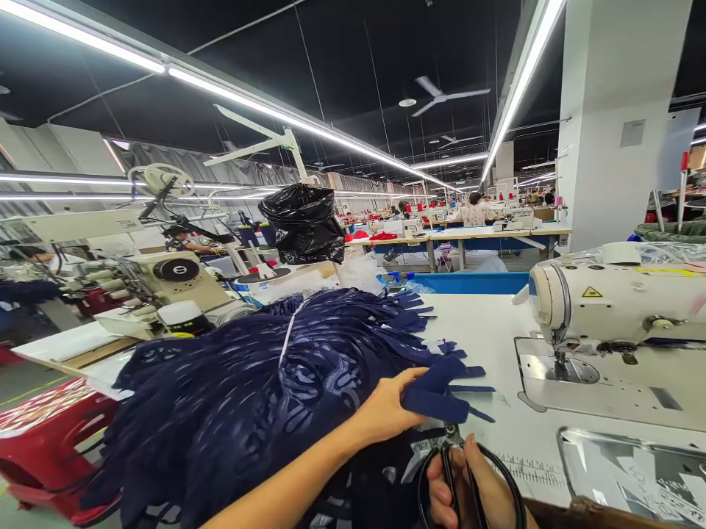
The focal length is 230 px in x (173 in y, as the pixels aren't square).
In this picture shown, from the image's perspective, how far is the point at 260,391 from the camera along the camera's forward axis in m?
0.366

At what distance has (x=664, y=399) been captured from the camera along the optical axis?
24.2 centimetres

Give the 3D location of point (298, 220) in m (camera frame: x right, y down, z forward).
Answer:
(-0.122, -0.138, 0.599)

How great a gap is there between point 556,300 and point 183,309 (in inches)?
28.26

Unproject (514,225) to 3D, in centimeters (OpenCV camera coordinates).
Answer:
(138.1, -44.9, 176.2)

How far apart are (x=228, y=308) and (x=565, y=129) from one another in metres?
3.315

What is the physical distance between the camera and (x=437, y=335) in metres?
0.511

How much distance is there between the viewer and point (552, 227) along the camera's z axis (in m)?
1.741

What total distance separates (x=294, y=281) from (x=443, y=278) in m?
0.669

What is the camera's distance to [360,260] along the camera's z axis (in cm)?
99.0

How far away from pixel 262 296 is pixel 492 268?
1638mm

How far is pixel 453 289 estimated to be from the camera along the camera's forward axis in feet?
3.129

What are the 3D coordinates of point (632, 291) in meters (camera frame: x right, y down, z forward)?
(0.320, 0.041, 0.205)

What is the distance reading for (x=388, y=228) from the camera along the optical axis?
2.394m

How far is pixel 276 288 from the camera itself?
112.9cm

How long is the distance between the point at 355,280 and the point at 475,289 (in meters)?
0.512

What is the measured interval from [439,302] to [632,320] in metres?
0.485

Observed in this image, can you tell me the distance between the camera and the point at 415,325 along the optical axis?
56.8cm
